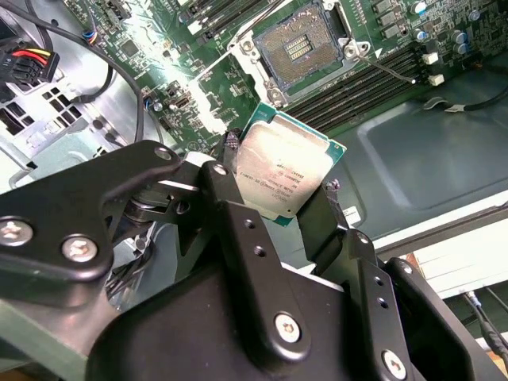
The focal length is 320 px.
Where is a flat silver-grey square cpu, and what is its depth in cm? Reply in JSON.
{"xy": [290, 170], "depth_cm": 14.7}
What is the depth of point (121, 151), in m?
0.10
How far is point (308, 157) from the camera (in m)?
0.14
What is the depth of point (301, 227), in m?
0.15
